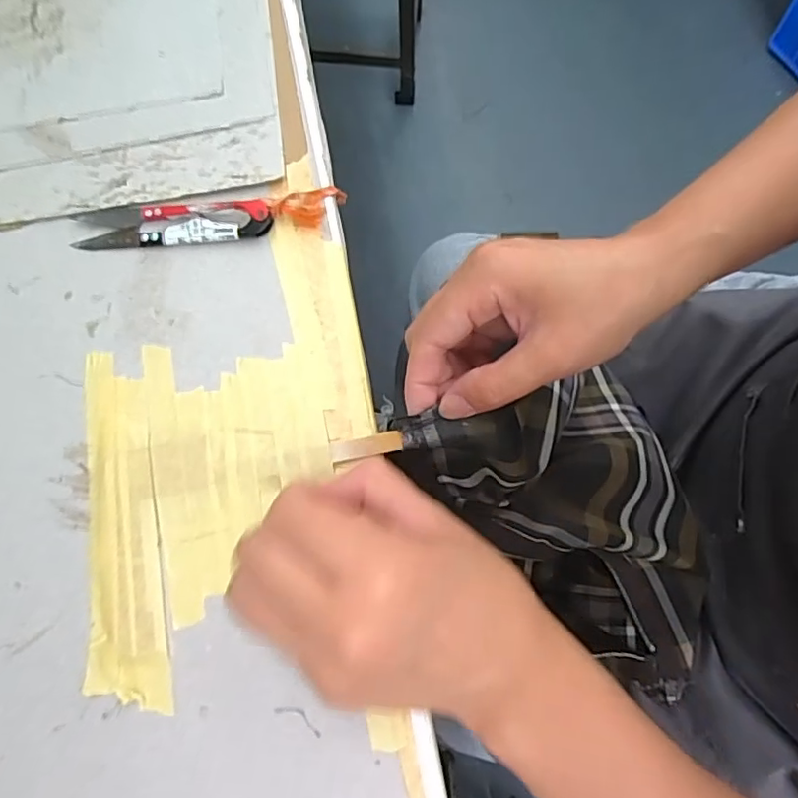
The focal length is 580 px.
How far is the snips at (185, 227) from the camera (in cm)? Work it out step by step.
Opposite edges: (72, 244), (267, 232)
True size: about 10.2 cm
Apparent size = sqrt((267 - 72)^2 + (244 - 232)^2) = 195 px
Distance from the camera = focal length * true size / apparent size = 580 * 10.2 / 195 = 30.3 cm
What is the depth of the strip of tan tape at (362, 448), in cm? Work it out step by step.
Opposite edges: (330, 455), (403, 439)
True size: about 3.5 cm
Apparent size = sqrt((403 - 330)^2 + (455 - 439)^2) = 75 px
Distance from the camera = focal length * true size / apparent size = 580 * 3.5 / 75 = 27.1 cm
